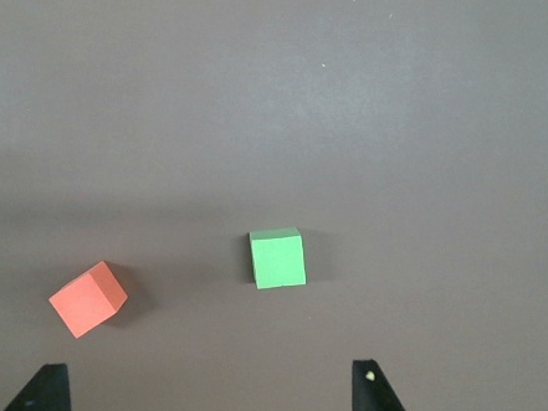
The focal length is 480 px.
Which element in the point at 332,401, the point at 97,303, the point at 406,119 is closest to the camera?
the point at 97,303

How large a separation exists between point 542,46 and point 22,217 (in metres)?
0.693

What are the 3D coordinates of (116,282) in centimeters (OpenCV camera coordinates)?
(-20.6, 10.0, 61.7)

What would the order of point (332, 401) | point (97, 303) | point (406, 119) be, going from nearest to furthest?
point (97, 303), point (406, 119), point (332, 401)

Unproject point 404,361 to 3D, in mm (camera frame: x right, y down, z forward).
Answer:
(173, 209, 658)

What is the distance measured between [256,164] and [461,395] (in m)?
0.418

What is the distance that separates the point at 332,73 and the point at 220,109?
0.146 meters

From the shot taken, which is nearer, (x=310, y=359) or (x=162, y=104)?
(x=162, y=104)

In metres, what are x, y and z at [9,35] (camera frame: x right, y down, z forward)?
(-0.330, -0.213, 0.571)

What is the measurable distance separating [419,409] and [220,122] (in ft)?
1.535

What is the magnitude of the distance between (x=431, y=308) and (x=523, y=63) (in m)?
0.332

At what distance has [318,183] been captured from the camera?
618 mm

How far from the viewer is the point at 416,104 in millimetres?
611

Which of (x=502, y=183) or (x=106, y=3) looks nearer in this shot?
(x=106, y=3)

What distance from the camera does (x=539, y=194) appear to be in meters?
0.635

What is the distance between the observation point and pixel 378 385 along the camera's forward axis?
133mm

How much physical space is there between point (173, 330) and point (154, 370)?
6.2 cm

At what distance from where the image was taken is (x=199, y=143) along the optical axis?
0.603 m

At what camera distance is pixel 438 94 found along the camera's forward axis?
0.610 metres

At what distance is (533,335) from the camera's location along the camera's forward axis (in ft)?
2.171

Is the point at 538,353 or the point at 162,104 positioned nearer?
the point at 162,104

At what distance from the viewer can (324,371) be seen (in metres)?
0.654

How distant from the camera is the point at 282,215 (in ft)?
2.039
